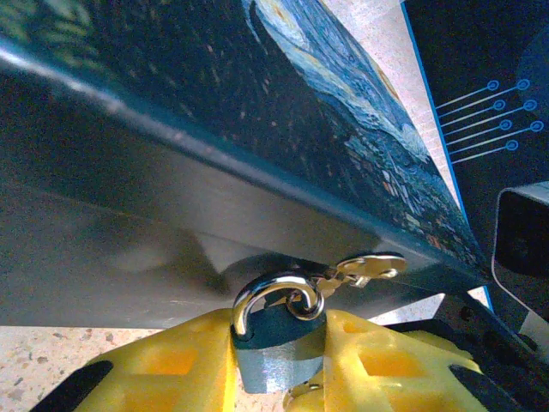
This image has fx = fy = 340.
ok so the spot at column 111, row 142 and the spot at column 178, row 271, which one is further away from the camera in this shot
spot at column 178, row 271
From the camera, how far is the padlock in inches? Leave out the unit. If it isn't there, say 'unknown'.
3.2
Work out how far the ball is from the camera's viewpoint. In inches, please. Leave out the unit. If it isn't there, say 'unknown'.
unknown
